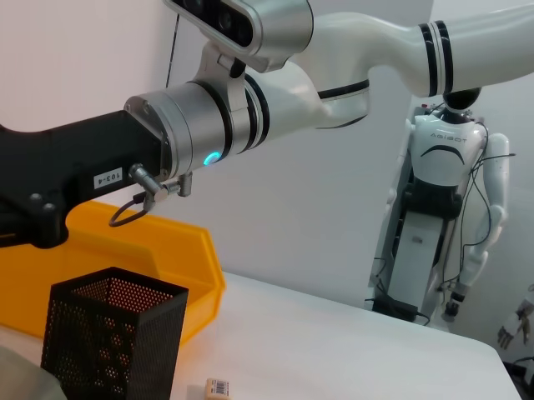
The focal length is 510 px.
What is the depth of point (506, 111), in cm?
261.6
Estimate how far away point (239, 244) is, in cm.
87.4
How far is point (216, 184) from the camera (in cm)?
87.6
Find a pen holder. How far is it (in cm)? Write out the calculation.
Position in the image: (113, 342)
Endpoints: (45, 327), (179, 345)
Size in pixels = sqrt((179 - 45)**2 + (345 - 327)**2) = 135 px
Real size ~ 9.8 cm
Depth = focal length * real size / size in pixels = 510 * 9.8 / 135 = 37.0 cm
